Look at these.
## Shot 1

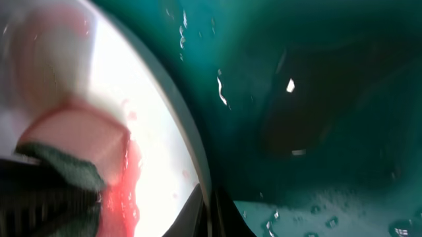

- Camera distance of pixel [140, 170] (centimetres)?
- 11.2 cm
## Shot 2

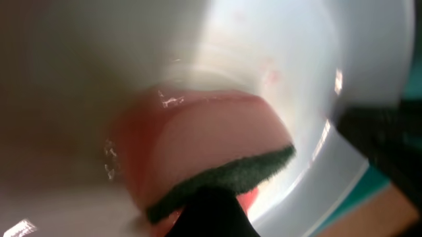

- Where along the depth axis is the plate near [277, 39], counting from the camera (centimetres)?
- 7.5 cm
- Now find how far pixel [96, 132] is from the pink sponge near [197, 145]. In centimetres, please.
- 3.3 cm
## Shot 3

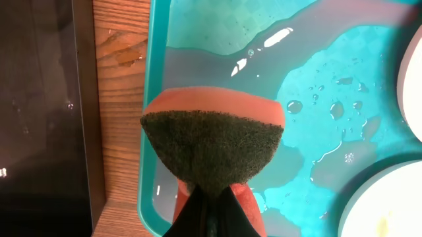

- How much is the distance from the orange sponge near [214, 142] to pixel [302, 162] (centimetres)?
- 19.1 cm
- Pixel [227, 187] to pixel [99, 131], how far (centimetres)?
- 18.9 cm
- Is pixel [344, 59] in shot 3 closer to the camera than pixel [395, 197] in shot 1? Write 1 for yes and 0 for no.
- 0
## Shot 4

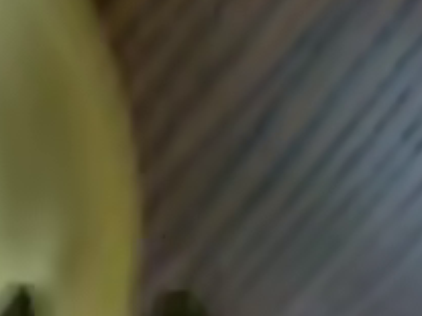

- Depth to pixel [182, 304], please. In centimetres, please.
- 8.9 cm
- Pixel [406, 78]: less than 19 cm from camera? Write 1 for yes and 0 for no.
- 1
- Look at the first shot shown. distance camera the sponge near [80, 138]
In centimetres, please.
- 10.9 cm
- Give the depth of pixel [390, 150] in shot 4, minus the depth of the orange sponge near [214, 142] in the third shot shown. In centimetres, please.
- 3.6 cm
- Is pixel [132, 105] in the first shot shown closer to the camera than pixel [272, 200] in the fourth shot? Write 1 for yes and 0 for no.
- 1
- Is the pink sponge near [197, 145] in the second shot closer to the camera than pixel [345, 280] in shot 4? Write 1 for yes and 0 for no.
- 1
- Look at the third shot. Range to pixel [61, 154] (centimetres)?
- 23.7 cm
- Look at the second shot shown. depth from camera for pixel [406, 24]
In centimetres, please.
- 9.5 cm
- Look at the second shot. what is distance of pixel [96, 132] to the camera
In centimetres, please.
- 6.8 cm
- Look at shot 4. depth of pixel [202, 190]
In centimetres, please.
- 11.9 cm
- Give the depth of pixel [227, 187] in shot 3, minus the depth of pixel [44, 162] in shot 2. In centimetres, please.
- 2.1 cm
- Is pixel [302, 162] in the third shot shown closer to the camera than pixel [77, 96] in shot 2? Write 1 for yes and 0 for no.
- 0
